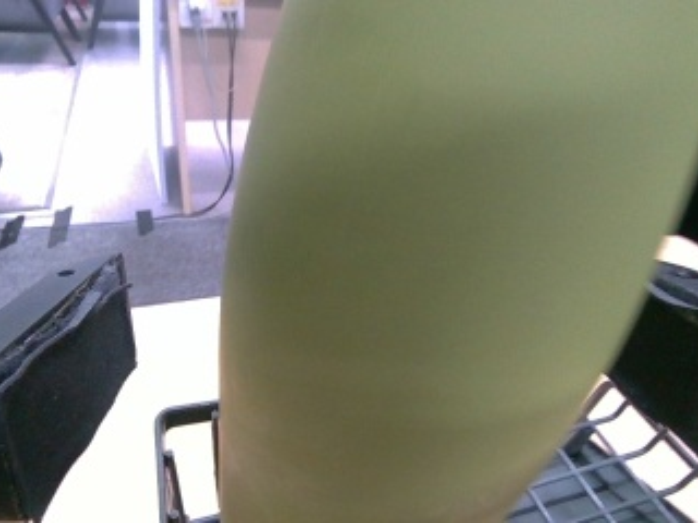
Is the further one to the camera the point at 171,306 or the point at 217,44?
the point at 217,44

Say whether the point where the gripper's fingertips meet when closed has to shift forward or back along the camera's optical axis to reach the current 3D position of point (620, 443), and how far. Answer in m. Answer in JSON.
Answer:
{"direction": "forward", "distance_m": 0.174}

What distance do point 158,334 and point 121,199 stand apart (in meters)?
1.48

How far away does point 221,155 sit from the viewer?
162.1 cm

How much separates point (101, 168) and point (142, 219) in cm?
41.3

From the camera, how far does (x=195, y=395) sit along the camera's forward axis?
0.29m

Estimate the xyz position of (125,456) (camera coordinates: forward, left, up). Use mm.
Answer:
(249, 122, -107)

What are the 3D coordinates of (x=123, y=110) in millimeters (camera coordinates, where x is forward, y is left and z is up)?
(2212, 1093, 734)

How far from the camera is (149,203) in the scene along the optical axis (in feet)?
5.32

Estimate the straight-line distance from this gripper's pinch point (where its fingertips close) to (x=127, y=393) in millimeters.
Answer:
231

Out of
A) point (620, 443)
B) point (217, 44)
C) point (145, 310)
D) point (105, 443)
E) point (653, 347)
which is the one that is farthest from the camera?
point (217, 44)

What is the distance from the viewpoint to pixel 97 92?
2.33m

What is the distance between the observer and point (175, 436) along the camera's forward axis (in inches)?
10.34

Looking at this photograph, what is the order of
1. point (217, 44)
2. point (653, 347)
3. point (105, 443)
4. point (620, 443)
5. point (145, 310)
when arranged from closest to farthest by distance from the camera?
point (653, 347)
point (105, 443)
point (620, 443)
point (145, 310)
point (217, 44)

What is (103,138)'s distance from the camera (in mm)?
1951

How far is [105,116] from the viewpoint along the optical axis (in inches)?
83.87

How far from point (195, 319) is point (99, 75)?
275.6 centimetres

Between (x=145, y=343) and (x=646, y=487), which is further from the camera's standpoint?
(x=145, y=343)

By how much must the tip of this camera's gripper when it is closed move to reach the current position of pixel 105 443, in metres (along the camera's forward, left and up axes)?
(0.141, 0.137, -0.099)

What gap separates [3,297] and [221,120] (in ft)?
2.63

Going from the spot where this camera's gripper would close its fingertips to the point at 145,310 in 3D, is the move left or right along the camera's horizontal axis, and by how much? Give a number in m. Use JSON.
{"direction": "left", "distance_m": 0.150}

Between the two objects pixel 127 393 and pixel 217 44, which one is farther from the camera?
pixel 217 44

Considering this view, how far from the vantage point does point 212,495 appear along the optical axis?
0.784 ft

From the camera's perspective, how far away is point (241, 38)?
134.0 centimetres

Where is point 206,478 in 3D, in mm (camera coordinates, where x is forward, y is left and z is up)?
(245, 76, -115)

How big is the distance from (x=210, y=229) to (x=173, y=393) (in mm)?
1326

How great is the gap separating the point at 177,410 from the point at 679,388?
145 millimetres
